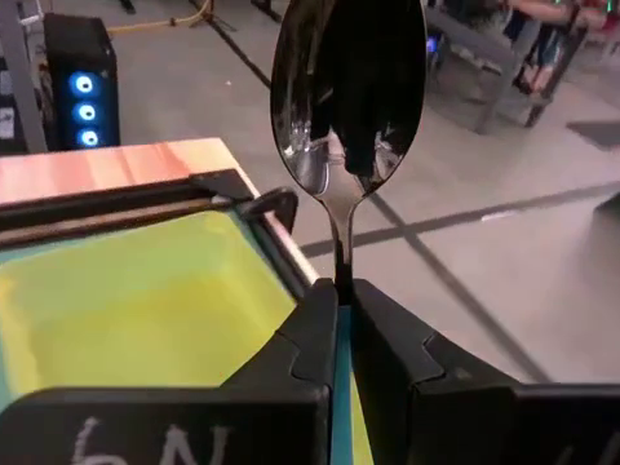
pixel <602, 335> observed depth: 1662 mm.
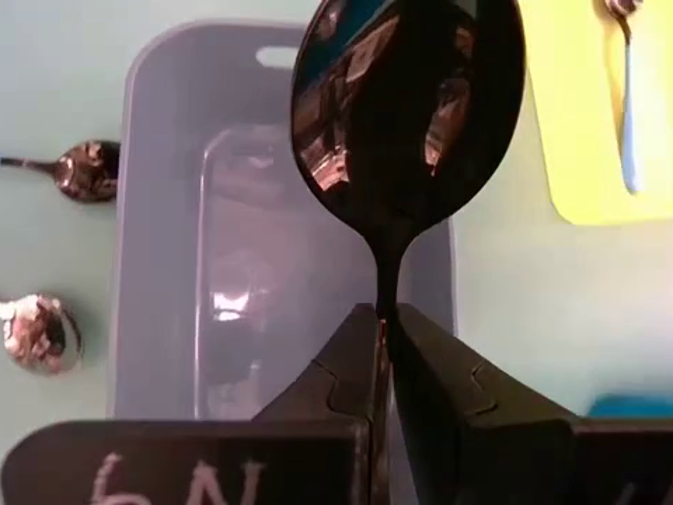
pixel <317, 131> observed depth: 95 mm.
